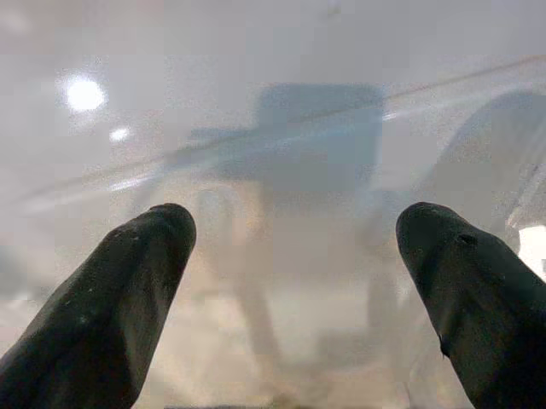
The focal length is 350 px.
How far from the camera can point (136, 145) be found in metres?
0.124

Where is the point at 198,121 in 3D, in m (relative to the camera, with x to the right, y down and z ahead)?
(-0.026, -0.028, 0.117)

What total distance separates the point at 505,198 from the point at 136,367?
141mm

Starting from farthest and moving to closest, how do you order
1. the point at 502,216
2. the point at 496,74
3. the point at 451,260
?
the point at 502,216 → the point at 496,74 → the point at 451,260

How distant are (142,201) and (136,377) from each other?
0.085 metres

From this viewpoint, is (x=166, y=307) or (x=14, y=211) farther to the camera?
(x=14, y=211)

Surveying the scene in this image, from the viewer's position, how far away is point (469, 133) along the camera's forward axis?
4.70 inches

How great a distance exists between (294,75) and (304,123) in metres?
0.017

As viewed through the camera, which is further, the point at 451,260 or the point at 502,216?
the point at 502,216

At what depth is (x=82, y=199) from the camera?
0.141 meters

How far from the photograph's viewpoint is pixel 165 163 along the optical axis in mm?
129

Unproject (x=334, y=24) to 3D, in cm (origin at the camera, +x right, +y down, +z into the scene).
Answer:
(1.6, -5.0, 9.6)

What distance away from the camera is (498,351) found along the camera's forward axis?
0.062 meters

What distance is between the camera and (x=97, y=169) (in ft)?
0.427

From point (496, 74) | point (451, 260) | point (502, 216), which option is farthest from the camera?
point (502, 216)

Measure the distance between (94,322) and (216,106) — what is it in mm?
77

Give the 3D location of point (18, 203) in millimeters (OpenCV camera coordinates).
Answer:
(-104, 0, 140)

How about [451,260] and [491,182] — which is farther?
[491,182]

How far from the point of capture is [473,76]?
107 mm

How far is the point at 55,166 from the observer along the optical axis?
0.425 feet

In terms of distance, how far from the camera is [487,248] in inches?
2.81

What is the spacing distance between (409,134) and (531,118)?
3.9 cm

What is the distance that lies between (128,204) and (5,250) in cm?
6.9
